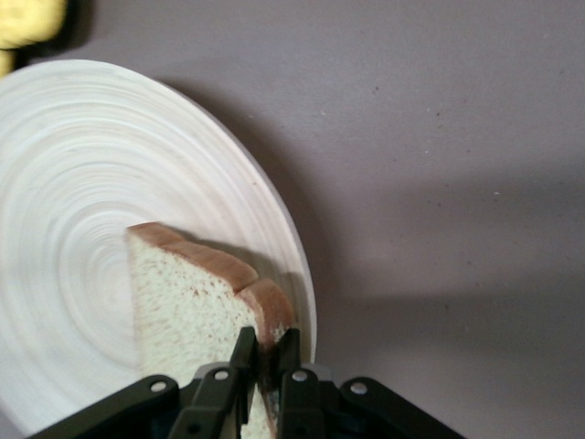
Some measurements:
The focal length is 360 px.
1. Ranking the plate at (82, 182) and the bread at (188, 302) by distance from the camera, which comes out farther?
plate
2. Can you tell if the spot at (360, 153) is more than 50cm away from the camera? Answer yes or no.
No
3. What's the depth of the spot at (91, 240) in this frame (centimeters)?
23.7
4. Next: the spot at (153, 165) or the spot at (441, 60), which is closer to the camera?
spot at (441, 60)
